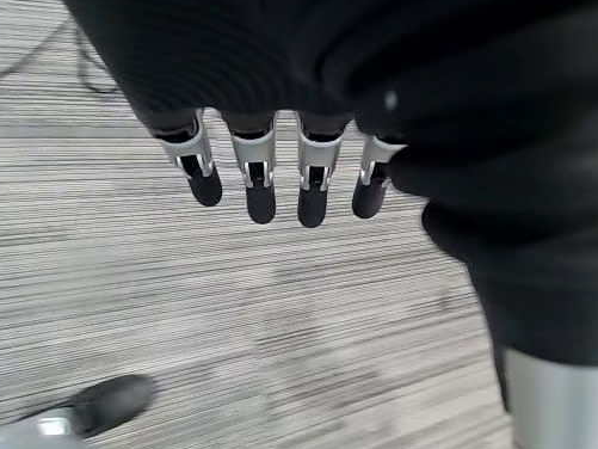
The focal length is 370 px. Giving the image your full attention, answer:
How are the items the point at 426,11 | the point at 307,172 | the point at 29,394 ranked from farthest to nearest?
the point at 29,394
the point at 307,172
the point at 426,11

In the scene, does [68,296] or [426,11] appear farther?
[68,296]

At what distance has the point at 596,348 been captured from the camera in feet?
0.208

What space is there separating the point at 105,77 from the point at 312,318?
54.9 cm

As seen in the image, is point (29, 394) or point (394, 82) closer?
point (394, 82)

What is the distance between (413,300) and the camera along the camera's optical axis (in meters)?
0.776

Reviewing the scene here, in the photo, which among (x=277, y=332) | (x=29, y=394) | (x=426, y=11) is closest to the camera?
(x=426, y=11)

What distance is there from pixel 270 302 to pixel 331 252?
16.3 cm

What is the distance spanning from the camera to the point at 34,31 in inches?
25.40

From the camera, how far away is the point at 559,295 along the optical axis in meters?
0.062

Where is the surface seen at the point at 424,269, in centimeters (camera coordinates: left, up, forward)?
(-27.4, -9.9, 81.4)

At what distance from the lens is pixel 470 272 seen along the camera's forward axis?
0.242 feet

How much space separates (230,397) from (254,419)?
5.4cm

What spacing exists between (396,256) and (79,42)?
0.701 m

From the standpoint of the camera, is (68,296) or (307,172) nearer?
(307,172)

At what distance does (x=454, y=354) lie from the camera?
78.1 centimetres

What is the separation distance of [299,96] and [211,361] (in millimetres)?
562

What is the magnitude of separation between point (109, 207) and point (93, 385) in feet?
0.878

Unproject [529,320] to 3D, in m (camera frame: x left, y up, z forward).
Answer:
(-0.042, -0.018, 0.068)

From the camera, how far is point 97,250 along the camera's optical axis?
56.4 cm

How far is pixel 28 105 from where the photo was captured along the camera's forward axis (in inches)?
23.71

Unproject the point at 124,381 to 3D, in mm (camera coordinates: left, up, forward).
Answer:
(250, -225, 514)

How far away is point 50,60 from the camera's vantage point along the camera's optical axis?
0.640m
